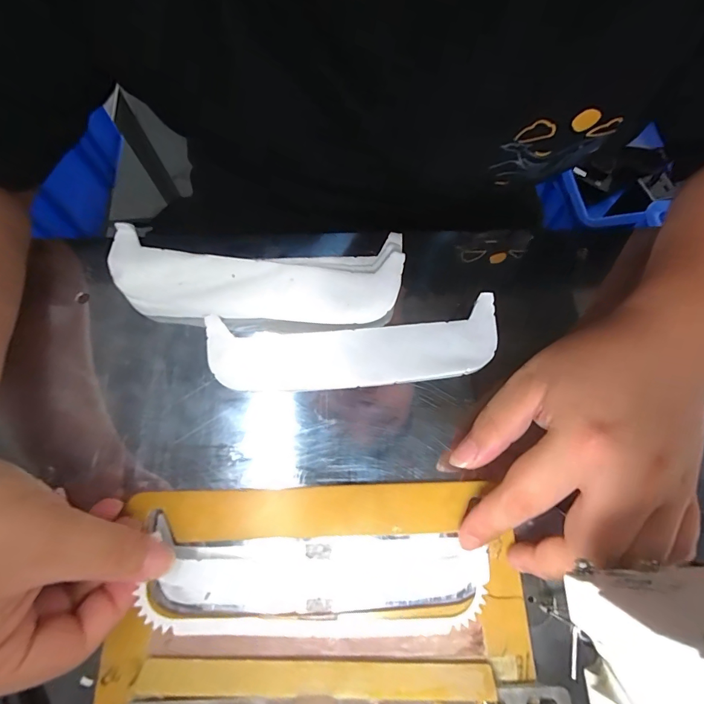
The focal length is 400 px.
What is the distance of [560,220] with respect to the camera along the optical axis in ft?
1.991

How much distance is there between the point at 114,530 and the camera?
18.8cm

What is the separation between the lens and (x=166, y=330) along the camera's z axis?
0.925ft

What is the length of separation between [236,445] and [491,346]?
0.181 metres

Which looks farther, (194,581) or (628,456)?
(194,581)

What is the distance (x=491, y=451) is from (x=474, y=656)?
10.6cm

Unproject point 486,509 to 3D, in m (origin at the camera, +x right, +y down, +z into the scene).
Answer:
(0.070, 0.082, 0.209)

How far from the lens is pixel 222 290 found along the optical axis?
0.883ft

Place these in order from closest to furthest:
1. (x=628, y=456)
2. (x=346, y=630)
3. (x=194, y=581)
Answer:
(x=628, y=456) < (x=346, y=630) < (x=194, y=581)

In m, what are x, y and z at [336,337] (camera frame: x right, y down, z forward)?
(-0.011, -0.010, 0.275)

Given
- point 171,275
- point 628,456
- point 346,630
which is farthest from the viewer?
point 171,275

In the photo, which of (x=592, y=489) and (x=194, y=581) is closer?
(x=592, y=489)

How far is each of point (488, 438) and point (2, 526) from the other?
22.6 cm

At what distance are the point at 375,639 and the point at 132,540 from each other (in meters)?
0.138

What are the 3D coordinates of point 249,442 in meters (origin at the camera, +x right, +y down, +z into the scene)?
(-0.065, 0.057, 0.254)

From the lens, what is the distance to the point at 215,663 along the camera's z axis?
208mm

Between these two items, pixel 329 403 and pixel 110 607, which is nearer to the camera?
pixel 110 607

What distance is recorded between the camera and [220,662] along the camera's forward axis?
0.208 metres

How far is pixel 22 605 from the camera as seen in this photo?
165 millimetres

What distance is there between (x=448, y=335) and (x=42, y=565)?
24.4cm

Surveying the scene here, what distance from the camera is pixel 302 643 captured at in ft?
0.704

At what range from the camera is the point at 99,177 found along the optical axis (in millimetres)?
597

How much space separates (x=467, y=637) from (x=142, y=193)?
1.076 meters
